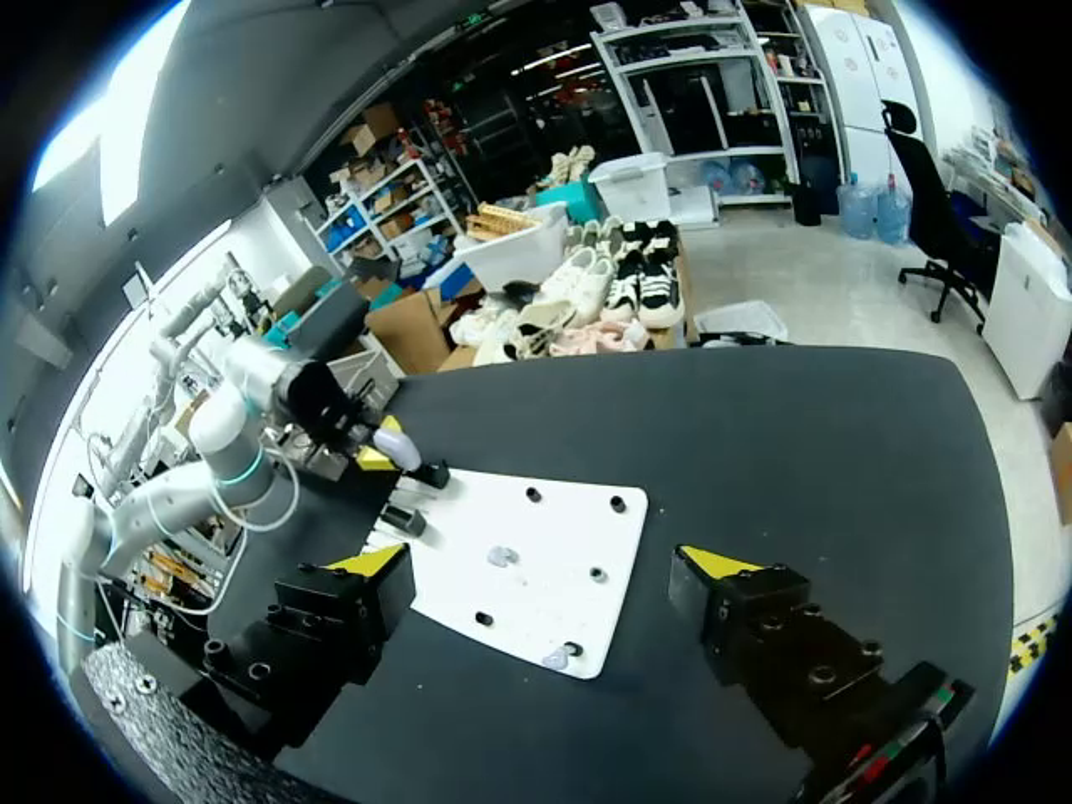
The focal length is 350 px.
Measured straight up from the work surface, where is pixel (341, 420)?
Approximately 11.2 cm.
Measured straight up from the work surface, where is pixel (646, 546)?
Approximately 0.0 cm.
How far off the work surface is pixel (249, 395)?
Approximately 20.3 cm.
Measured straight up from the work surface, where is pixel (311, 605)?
Approximately 21.6 cm.
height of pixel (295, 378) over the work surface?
Approximately 19.0 cm.
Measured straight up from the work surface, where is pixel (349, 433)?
Approximately 10.0 cm.
